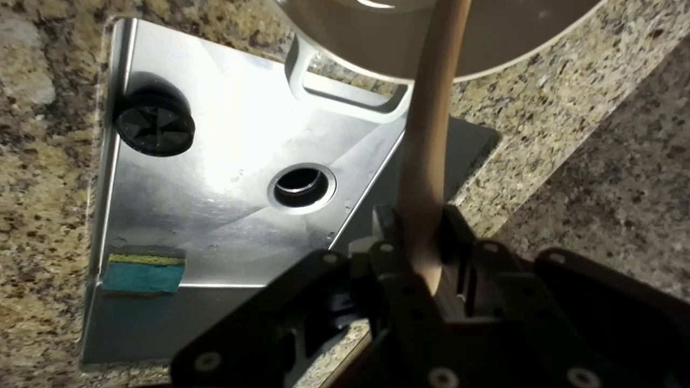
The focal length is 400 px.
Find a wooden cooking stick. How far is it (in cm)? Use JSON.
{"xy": [429, 118], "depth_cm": 17.0}
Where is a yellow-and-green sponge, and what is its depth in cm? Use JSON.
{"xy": [144, 275], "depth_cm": 64.5}
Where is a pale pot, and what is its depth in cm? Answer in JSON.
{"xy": [501, 49], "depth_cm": 24.9}
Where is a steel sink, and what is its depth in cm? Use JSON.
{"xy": [232, 157], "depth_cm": 56.1}
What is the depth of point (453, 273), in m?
0.147
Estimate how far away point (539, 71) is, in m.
0.399
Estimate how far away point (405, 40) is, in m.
0.265
